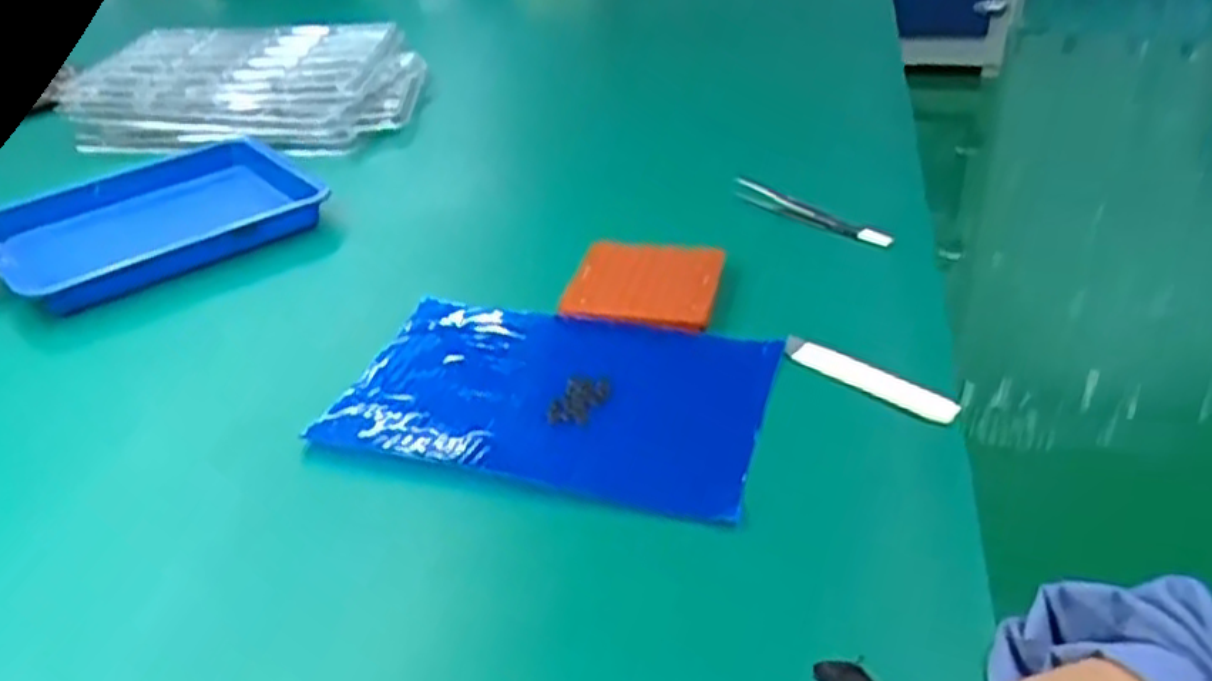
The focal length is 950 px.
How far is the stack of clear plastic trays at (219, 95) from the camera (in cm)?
90.2
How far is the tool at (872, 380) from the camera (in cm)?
50.0
